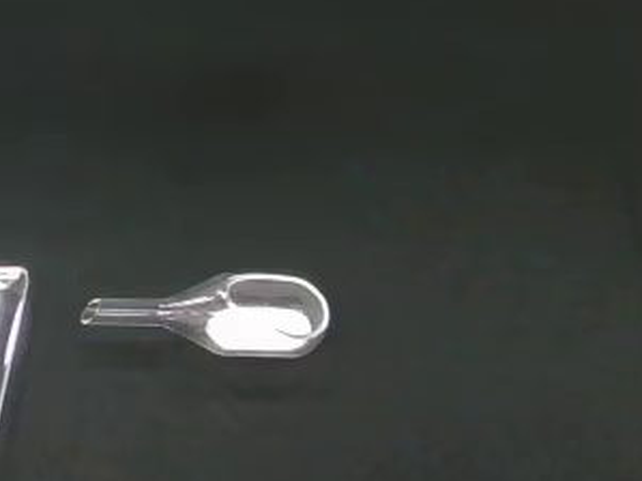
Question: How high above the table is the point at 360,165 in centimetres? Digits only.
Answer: 0

